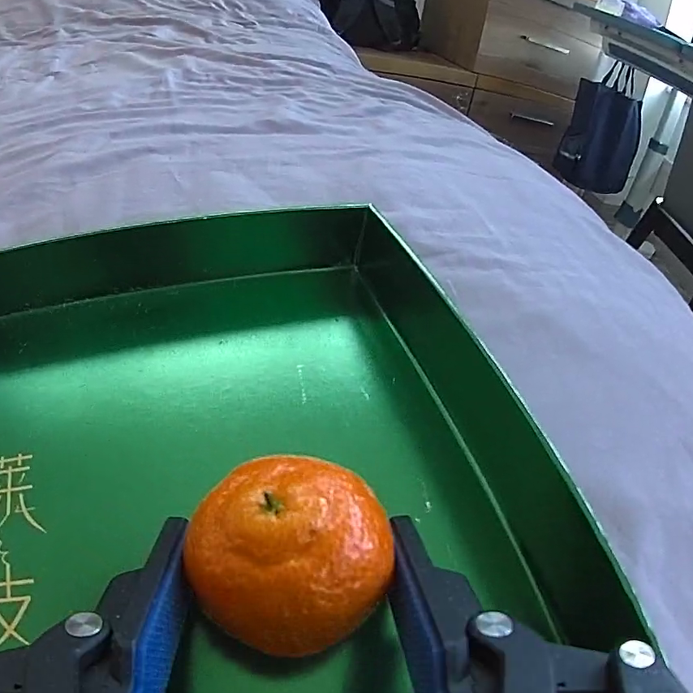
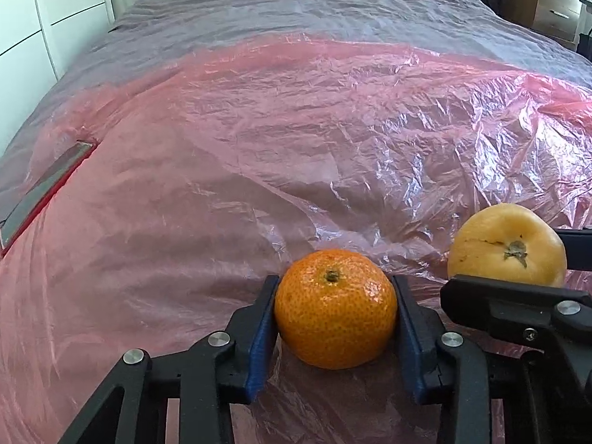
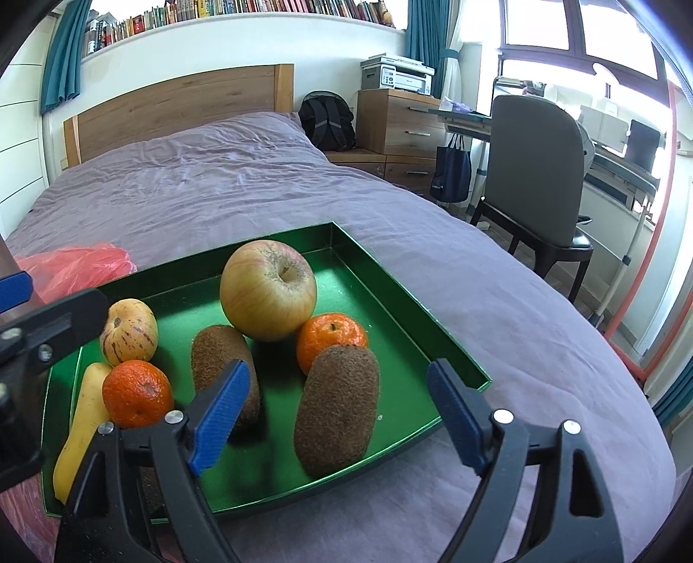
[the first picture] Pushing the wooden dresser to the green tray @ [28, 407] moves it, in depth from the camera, closer
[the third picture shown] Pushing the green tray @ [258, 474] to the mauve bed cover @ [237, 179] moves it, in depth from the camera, farther
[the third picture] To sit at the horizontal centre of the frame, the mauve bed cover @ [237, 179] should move right.
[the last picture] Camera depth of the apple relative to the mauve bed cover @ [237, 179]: closer.
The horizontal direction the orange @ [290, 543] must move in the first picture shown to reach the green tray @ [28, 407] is left.
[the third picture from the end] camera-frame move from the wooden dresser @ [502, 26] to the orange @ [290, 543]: 612mm left, 1084mm down and 928mm back
